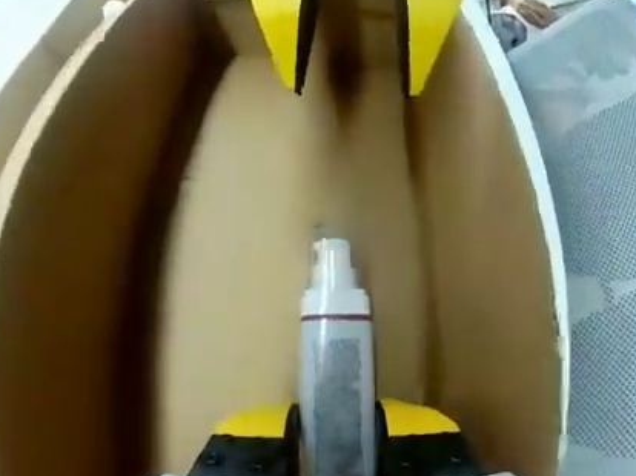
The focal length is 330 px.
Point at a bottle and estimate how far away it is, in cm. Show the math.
Position in the image: (337, 392)
Edge pixels: (301, 377), (374, 377)
Apparent size = 374 - 301 = 73 px
Physical size ≈ 2.6 cm
Distance from the camera = focal length × physical size / apparent size = 330 × 2.6 / 73 = 11.8 cm
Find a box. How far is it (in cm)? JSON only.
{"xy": [169, 181], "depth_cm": 15.2}
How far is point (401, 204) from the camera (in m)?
0.170
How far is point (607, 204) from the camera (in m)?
0.190
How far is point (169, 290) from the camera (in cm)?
13.6
